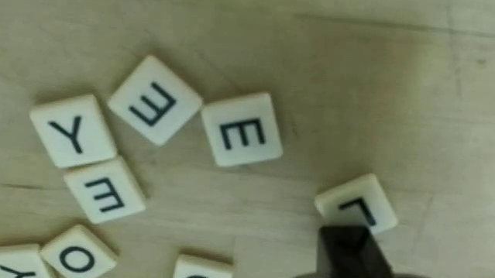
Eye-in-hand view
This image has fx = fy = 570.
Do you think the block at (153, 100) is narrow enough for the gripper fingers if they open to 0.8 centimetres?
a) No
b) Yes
a
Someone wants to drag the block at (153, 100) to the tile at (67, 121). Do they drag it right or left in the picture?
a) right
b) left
b
